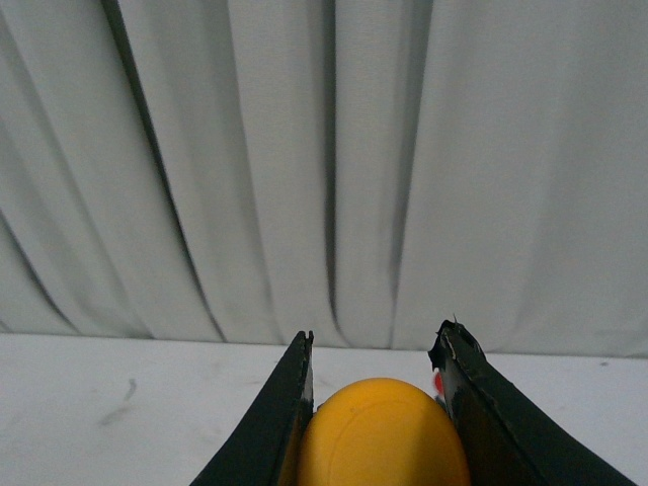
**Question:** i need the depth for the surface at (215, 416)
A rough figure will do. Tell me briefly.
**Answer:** Maybe 18 in.

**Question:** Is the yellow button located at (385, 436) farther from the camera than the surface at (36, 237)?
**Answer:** No.

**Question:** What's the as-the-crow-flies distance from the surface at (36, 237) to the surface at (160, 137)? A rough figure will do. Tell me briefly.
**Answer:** Around 10 in, point to point.

